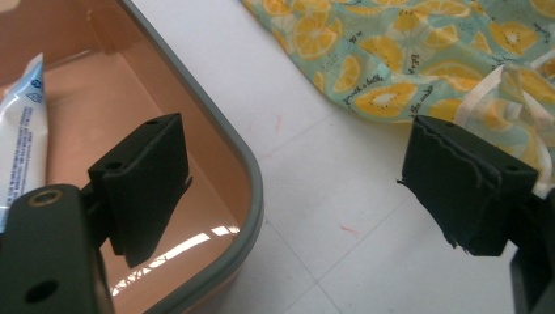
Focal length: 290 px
Taking point column 321, row 213 as the reference, point column 229, row 97 is farther away by 5 cm.
The depth of point column 181, row 189 is 10 cm.
Point column 17, row 107 has a depth from the camera of 19 cm.
Measured from the camera, the closer of point column 520, row 173 and point column 412, row 51 is point column 520, row 173.
From where the picture was taken, point column 390, row 255 is about 19 cm away.
Taking depth into account, point column 321, row 213 and point column 229, row 97 are 13 cm apart.
